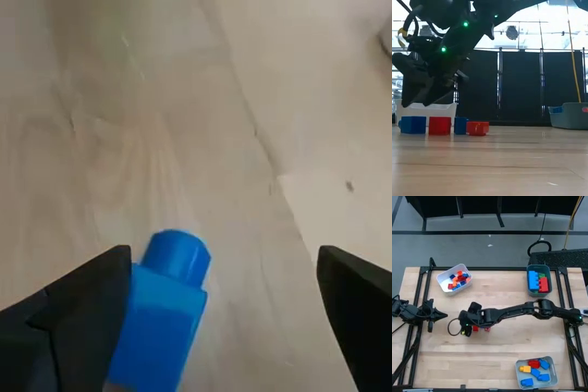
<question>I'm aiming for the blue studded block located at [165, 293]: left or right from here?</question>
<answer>Left!</answer>
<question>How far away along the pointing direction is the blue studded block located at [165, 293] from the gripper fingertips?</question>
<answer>Still 0.7 cm.</answer>
